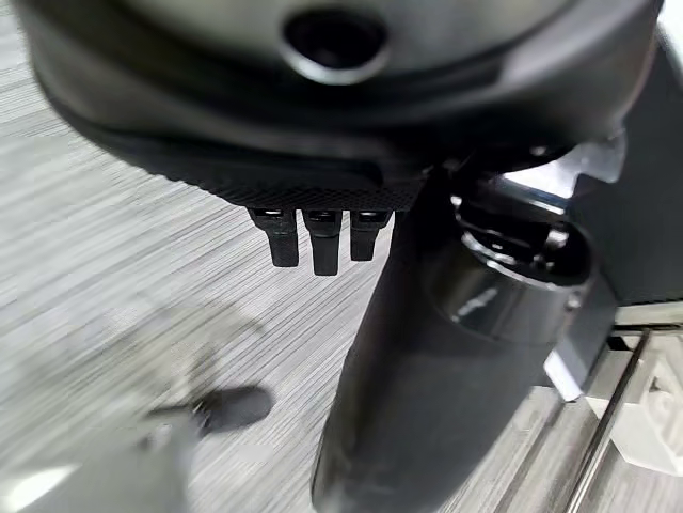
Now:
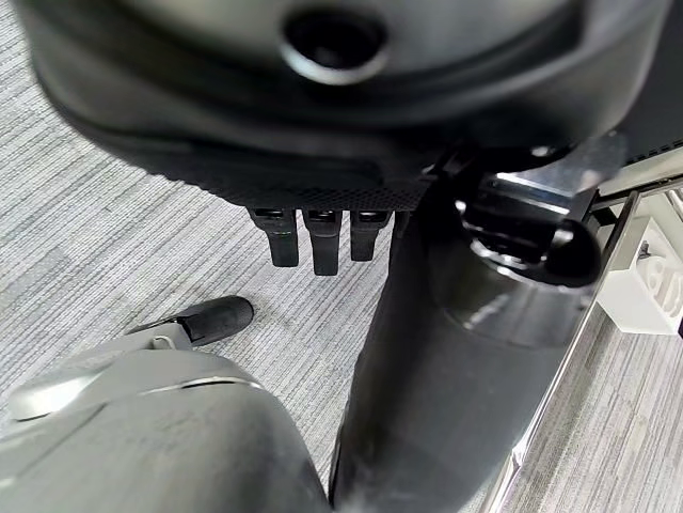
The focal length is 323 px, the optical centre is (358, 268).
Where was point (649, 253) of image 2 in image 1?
[658, 388]
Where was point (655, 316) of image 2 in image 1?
[661, 454]
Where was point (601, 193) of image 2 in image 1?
[617, 322]
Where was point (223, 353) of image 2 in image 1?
[235, 441]
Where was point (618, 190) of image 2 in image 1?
[633, 323]
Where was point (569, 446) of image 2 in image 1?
out of view
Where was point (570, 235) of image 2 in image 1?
on the gripper
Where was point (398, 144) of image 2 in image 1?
on the gripper
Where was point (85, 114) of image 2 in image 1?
on the gripper
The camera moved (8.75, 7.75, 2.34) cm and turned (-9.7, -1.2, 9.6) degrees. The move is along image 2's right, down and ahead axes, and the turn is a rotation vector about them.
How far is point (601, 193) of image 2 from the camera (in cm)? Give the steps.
In image 1: (617, 322)
Lens distortion: small
Corrected for the turn = (617, 322) rotated by (9.7, 1.2, -9.6) degrees = (628, 223)
Disparity in y = 223 - 193 = 30 px
Pixels from centre = 223 - 268 = -45 px
Depth = (focal length * move down - pixels from centre * move ahead) / disparity = (323 * 7.75 - (-45) * 2.34) / 30 = (2503.25 - (-105.3)) / 30 = 2608.55 / 30 = 87.0 cm
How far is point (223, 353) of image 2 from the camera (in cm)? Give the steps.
In image 1: (235, 441)
Lens distortion: small
Corrected for the turn = (235, 441) rotated by (9.7, 1.2, -9.6) degrees = (275, 391)
Disparity in x = 275 - 223 = 52 px
Pixels from centre = 275 - 358 = -83 px
Depth = (focal length * move right - pixels from centre * move ahead) / disparity = (323 * 8.75 - (-83) * 2.34) / 52 = (2826.25 - (-194.22)) / 52 = 3020.47 / 52 = 58.1 cm
